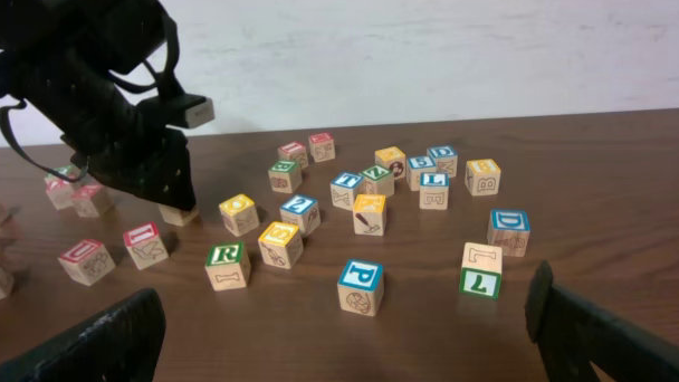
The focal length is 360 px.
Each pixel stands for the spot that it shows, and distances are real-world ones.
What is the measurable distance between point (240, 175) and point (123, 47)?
238mm

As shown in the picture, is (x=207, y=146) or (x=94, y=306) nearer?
(x=94, y=306)

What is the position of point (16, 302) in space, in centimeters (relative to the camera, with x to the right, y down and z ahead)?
(-30.5, 10.5, 34.3)

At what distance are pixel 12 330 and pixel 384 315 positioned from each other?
12.60 inches

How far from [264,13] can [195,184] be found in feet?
0.89

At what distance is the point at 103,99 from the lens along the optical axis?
0.29 m

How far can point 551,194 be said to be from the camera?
40.2 cm

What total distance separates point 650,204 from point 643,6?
12.27 inches

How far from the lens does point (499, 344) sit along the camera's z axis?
25.8cm

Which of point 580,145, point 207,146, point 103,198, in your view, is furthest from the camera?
point 207,146

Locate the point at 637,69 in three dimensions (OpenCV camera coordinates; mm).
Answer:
(449, -183, 536)

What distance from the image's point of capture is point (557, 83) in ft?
1.82

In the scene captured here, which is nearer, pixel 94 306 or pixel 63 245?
pixel 94 306

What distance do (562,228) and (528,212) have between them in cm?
3.6

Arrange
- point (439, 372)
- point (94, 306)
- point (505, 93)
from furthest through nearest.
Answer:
point (505, 93)
point (94, 306)
point (439, 372)

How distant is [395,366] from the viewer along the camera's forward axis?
0.828ft

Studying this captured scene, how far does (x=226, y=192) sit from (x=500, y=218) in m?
0.33

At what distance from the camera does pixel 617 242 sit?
331 millimetres

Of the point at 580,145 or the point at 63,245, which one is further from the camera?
the point at 580,145

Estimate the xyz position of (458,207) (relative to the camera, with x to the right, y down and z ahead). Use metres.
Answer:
(0.132, 0.018, 0.400)

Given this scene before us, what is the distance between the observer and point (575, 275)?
0.998ft

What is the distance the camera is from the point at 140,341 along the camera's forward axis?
8.3 centimetres

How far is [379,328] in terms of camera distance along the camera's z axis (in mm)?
280
